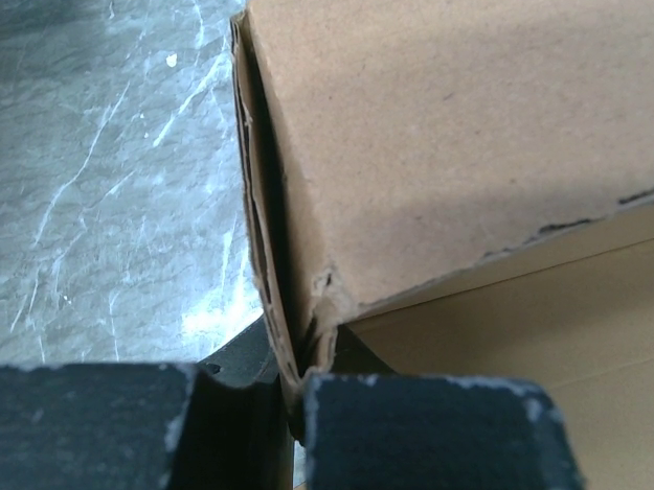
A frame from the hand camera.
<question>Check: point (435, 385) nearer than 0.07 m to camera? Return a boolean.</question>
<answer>True</answer>
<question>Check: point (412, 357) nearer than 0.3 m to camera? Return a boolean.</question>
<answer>True</answer>
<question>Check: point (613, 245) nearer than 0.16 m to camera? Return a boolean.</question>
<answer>False</answer>
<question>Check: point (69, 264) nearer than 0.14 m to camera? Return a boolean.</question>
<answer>False</answer>
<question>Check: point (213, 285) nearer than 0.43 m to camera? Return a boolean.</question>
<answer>True</answer>
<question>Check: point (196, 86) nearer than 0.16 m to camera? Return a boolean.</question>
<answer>False</answer>
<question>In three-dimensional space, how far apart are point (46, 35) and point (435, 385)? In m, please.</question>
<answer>~0.40 m</answer>
